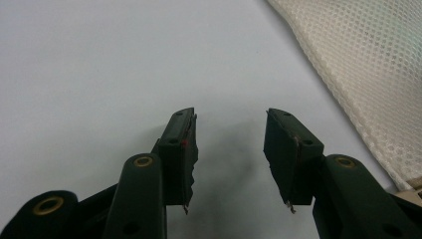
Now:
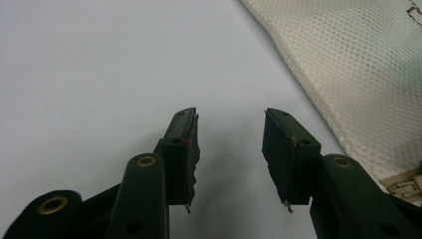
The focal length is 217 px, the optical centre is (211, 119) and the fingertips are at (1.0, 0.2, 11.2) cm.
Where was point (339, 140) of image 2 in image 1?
[363, 137]
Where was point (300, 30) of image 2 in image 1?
[321, 19]
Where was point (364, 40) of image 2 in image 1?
[391, 30]
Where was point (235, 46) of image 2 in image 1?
[251, 36]
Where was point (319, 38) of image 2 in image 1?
[342, 28]
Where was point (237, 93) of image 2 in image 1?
[251, 85]
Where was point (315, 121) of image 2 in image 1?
[335, 117]
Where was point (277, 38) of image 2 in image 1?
[296, 28]
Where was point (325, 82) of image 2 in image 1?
[348, 75]
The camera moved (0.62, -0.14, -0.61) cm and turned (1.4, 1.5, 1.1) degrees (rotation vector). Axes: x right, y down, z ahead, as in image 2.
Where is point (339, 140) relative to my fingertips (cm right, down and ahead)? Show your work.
Match in image 1: (363, 137)
Lens distortion: small
With the camera's turn undone = (363, 137) rotated by (-1.4, -1.5, -1.1) degrees = (355, 139)
Shift in x = 355 - 339 = 16 px
Pixels from centre = 355 - 211 = 144 px
Depth = (focal length · move right - pixels from centre · move ahead) / shift = (217 · 0.62 - 144 · (-0.61)) / 16 = (134.54 - (-87.84)) / 16 = 222.38 / 16 = 13.9 cm
Right of the camera = (x - centre x) · depth / focal length = (339 - 211) · 13.9 / 217 = 8.2 cm
Down from the camera = (y - centre y) · depth / focal length = (140 - 119) · 13.9 / 217 = 1.3 cm
From the fingertips = (right, down, depth) - fingertips = (8.2, 1.3, 13.9) - (1.0, 0.2, 11.2) = (7.2, 1.1, 2.7) cm
Between the fingers? no
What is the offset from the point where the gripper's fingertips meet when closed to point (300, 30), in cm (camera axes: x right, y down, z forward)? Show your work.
Match in image 1: (321, 19)
Lens distortion: small, but the parallax is too slight for a reliable depth
Depth ≈ 17.3 cm
Right of the camera = (x - centre x) · depth / focal length = (300 - 211) · 17.3 / 217 = 7.1 cm
Down from the camera = (y - centre y) · depth / focal length = (30 - 119) · 17.3 / 217 = -7.1 cm
From the fingertips = (right, down, depth) - fingertips = (7.1, -7.1, 17.3) - (1.0, 0.2, 11.2) = (6.1, -7.3, 6.1) cm
Between the fingers? no
